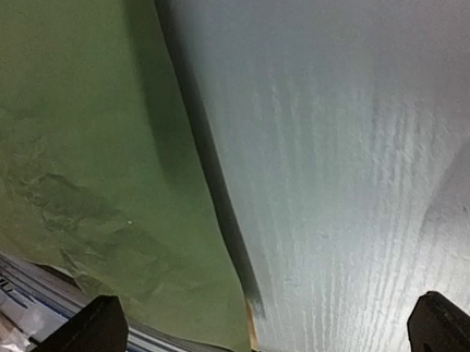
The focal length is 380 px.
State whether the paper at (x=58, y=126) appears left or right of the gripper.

left

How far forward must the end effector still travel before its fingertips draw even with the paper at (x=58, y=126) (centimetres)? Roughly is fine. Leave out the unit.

6

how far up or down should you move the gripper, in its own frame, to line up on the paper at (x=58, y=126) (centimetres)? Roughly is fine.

up: 3

